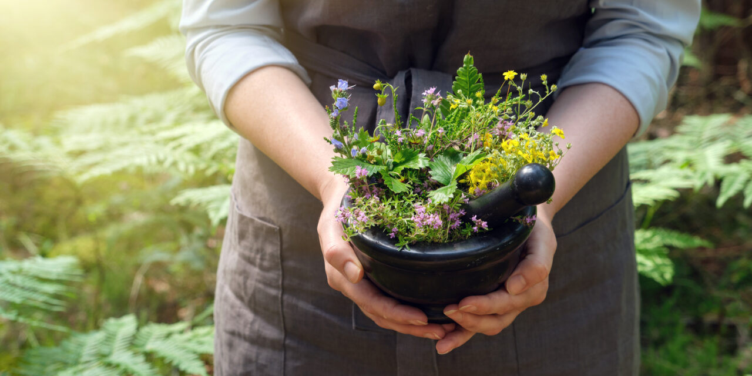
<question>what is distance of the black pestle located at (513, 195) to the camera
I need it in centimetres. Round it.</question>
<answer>58</answer>
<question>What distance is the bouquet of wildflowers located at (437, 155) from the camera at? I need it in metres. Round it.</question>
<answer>0.65</answer>
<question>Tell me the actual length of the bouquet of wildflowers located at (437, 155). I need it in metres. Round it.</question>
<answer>0.24</answer>
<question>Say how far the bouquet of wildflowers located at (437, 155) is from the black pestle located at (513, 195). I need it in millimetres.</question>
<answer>100</answer>
